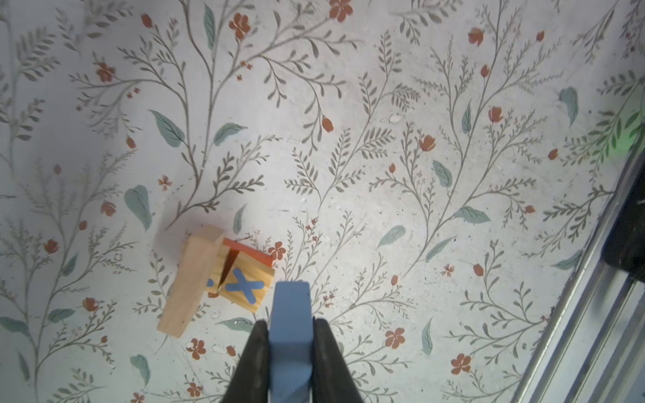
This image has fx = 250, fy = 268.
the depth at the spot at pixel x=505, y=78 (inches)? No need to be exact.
8 inches
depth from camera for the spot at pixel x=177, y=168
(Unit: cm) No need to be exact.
18 centimetres
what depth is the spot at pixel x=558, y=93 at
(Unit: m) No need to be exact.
0.21 metres
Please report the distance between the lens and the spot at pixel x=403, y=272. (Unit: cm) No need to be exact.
22 centimetres
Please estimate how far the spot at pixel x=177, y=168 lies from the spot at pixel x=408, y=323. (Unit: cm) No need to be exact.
23 centimetres
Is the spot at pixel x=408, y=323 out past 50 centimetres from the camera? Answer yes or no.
No
